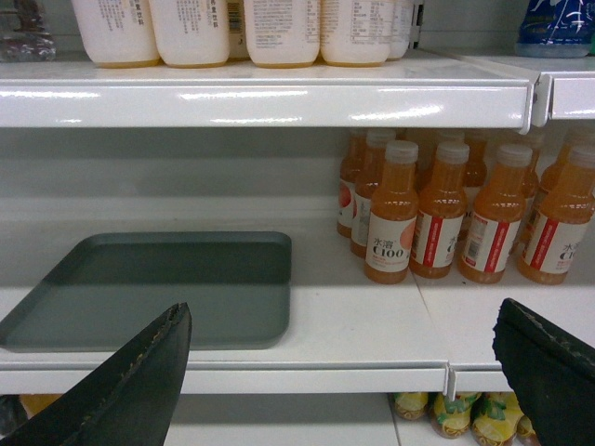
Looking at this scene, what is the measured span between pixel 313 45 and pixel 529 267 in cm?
44.3

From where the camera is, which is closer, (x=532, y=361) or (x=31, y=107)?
(x=532, y=361)

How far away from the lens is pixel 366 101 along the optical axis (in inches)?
11.07

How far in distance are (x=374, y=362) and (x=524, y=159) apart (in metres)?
0.308

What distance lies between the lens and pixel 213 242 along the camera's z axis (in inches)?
24.79

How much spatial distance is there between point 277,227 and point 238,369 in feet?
1.006

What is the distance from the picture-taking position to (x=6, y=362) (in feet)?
1.346

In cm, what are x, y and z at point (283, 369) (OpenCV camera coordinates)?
(-2.4, 15.5, 40.8)

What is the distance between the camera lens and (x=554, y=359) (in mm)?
78

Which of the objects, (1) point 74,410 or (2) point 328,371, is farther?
(2) point 328,371

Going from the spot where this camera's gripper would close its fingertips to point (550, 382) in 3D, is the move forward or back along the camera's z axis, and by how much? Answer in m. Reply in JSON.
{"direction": "back", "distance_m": 0.022}

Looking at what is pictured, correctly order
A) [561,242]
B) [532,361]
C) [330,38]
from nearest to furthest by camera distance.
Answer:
[532,361], [330,38], [561,242]

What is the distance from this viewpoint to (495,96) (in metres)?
0.277

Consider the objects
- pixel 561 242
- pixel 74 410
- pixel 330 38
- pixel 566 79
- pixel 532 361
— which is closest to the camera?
pixel 74 410

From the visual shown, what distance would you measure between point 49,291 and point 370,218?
1.507ft

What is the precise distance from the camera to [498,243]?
499 mm

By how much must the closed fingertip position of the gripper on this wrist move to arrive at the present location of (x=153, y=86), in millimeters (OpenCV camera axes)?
(-122, -130, 177)

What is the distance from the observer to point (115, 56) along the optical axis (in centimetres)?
32.5

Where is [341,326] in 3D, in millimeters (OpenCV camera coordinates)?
(45, 120, 456)

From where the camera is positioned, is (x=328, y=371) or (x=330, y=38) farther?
(x=328, y=371)

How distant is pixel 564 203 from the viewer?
0.476m

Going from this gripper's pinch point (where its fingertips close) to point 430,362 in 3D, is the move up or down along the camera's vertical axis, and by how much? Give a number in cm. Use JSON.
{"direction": "down", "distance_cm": 12.7}

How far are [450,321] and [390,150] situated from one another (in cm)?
22.7

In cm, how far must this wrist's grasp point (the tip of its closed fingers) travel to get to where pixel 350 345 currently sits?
35.3

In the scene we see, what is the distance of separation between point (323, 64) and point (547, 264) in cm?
41.7

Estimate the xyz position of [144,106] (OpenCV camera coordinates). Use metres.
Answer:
(-0.123, -0.094, 0.283)

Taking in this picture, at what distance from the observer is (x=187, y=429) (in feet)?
2.105
